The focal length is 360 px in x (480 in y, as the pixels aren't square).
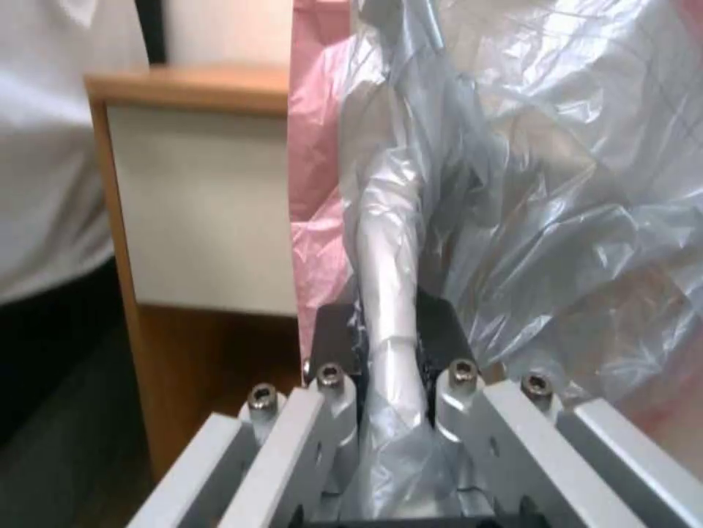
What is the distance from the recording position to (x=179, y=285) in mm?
366

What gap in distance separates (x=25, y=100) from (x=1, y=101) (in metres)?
0.022

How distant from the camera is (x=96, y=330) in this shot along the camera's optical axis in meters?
0.460

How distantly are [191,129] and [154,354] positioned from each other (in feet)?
0.702

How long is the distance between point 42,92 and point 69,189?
0.072 m

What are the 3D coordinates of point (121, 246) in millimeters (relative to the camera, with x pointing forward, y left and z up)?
(354, 232, 16)

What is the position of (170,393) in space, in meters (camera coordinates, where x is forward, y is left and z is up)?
(0.454, 0.234, -0.121)

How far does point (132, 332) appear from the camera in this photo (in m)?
0.384

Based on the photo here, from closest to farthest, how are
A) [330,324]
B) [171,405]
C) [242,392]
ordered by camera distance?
[330,324]
[171,405]
[242,392]

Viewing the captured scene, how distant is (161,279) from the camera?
1.194 feet

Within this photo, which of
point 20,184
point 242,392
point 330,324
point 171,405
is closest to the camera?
point 330,324

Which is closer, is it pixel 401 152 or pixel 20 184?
pixel 401 152

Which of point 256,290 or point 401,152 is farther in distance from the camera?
point 256,290

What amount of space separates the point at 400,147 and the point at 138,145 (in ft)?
0.930

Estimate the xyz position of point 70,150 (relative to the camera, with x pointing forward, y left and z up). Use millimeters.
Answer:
(363, 292, 91)

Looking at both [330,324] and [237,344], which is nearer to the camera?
[330,324]

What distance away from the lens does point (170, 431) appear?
46.1cm

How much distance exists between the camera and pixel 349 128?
5.73 inches

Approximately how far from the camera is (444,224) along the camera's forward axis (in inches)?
6.11

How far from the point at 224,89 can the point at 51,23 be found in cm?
21.5

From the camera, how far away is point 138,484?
1.697 feet

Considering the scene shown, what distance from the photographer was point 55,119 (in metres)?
0.343

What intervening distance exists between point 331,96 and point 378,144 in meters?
0.026
